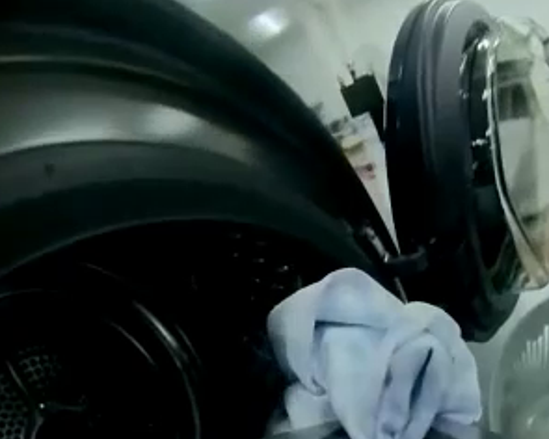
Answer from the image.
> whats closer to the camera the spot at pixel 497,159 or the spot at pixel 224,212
the spot at pixel 224,212
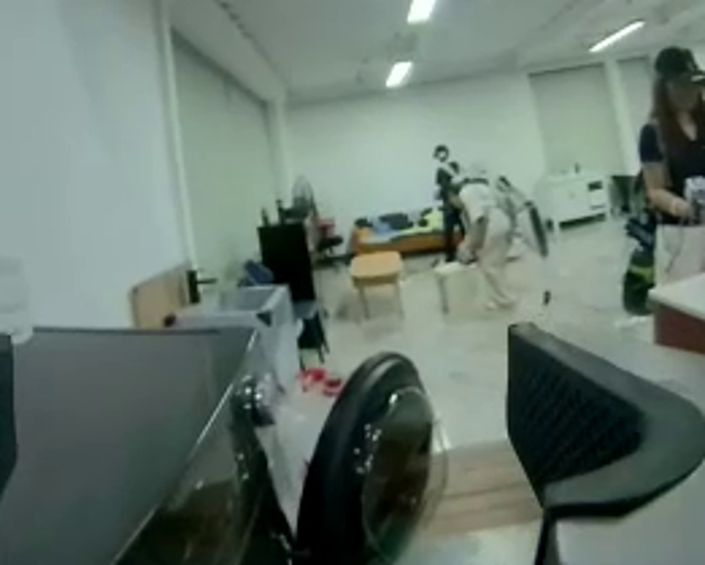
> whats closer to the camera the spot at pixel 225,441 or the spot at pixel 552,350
the spot at pixel 552,350
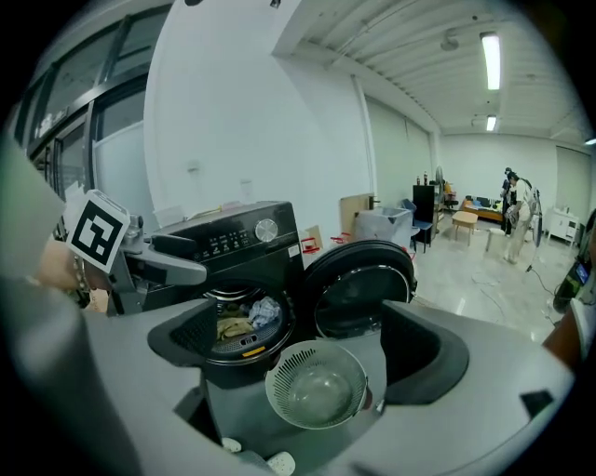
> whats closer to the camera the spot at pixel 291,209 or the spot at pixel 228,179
the spot at pixel 291,209
